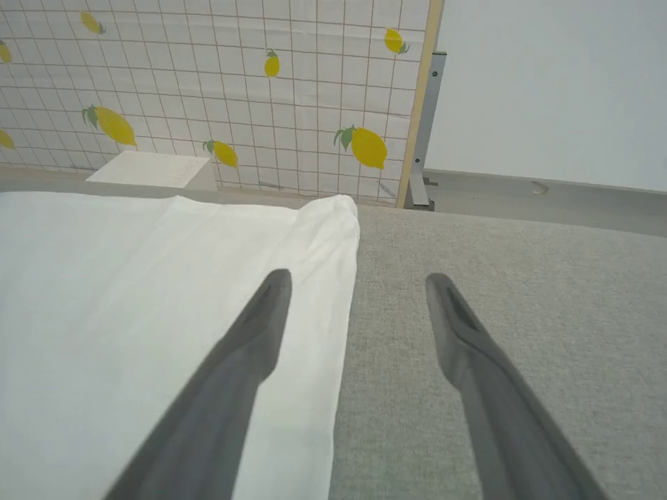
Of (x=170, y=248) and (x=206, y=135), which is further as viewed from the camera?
(x=206, y=135)

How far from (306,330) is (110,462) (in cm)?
9.7

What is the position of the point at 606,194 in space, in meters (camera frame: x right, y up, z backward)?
(0.796, 0.161, -0.950)

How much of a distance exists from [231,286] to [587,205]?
1.122 meters

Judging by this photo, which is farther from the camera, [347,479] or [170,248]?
[170,248]

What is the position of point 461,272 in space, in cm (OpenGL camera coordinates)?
(8.8, -1.6, -23.0)

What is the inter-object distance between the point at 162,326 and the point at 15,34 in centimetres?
91.3

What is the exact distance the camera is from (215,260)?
0.228m

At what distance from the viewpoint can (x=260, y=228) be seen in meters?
0.259

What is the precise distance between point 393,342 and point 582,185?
103.5 cm

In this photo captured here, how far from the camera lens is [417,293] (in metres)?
0.212

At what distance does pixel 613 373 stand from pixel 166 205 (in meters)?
0.320

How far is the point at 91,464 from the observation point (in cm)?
13.3

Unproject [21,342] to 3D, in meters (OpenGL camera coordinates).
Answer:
(-0.161, -0.047, -0.175)

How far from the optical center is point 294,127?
2.468 ft

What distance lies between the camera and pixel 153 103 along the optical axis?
76.1 centimetres

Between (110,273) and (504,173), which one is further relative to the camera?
(504,173)

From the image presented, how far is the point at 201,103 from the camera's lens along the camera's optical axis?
0.745 meters

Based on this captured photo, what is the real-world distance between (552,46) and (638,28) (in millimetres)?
175

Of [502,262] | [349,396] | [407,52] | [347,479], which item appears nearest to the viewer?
[347,479]

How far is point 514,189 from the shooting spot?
0.995 meters

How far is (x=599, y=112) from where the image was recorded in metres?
0.790

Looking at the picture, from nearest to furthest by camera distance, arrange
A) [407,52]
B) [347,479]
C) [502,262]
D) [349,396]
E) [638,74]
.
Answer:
1. [347,479]
2. [349,396]
3. [502,262]
4. [407,52]
5. [638,74]
